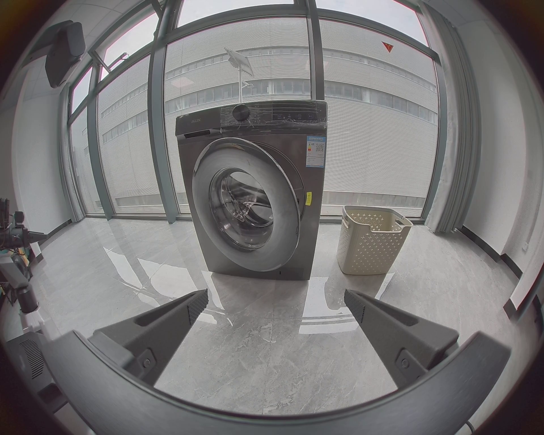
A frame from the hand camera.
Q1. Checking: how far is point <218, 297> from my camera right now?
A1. 670 mm.

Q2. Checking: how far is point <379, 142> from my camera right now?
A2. 1030 mm.

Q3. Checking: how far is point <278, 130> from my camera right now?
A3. 455 mm.

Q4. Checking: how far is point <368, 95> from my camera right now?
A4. 854 mm.

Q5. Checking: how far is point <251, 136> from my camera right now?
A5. 473 mm.

